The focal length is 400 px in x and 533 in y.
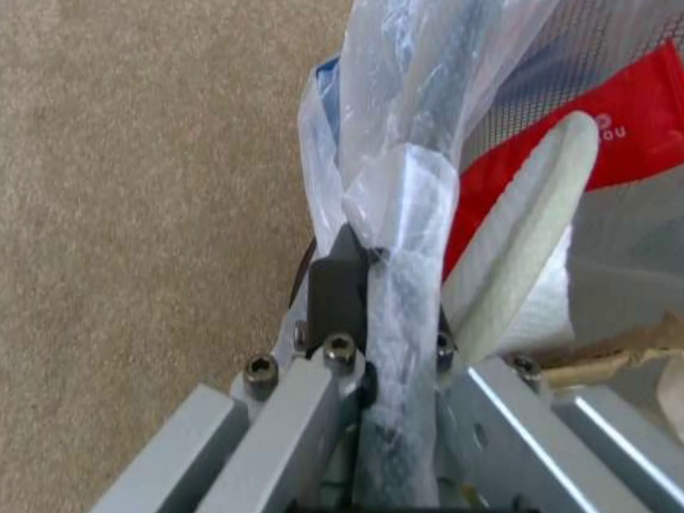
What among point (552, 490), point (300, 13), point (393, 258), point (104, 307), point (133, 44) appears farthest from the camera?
point (300, 13)

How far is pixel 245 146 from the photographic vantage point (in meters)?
0.43

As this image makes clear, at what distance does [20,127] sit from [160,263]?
16.6 centimetres

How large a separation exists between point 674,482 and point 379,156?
0.09m

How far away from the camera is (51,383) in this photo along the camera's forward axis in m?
0.33

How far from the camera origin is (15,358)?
0.32 m

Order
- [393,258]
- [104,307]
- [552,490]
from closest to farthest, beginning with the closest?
[552,490]
[393,258]
[104,307]

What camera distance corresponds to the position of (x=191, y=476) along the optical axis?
0.07m

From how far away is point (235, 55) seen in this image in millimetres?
439

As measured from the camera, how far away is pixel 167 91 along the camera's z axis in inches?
16.19

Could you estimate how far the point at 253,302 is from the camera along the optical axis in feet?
1.31

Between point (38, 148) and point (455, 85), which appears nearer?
point (455, 85)

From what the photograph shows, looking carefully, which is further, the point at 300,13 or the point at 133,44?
the point at 300,13

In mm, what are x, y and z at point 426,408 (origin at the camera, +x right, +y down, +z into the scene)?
(21, 29, 101)

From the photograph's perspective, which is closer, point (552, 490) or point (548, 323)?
point (552, 490)

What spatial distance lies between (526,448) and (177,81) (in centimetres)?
43.6

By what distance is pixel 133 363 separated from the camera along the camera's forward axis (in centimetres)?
35.2

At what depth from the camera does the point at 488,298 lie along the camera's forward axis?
0.448 ft

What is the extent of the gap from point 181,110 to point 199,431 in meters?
0.39

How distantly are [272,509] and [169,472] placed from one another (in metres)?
0.02

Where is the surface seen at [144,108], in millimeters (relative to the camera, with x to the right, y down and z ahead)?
(-208, -117, 401)

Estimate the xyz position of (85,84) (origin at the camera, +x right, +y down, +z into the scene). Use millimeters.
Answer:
(-264, -133, 387)

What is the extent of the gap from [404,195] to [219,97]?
371mm
